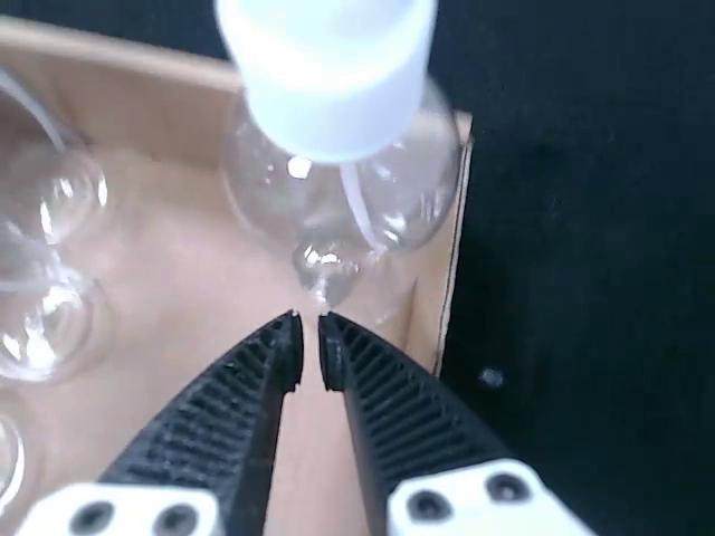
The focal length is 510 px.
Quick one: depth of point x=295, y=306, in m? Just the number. 0.164
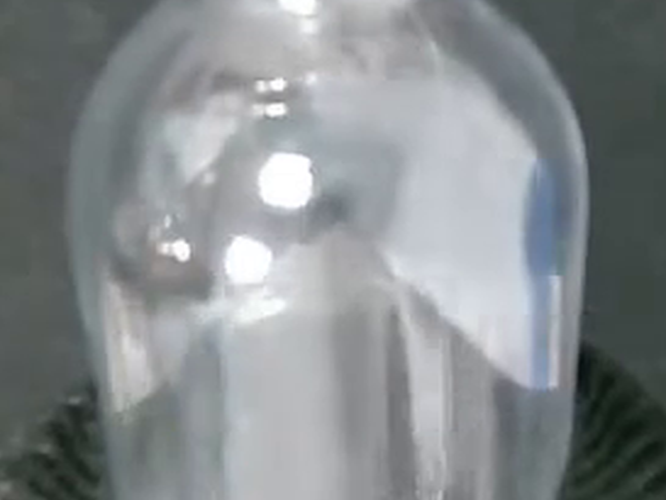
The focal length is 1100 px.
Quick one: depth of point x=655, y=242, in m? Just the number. 0.162
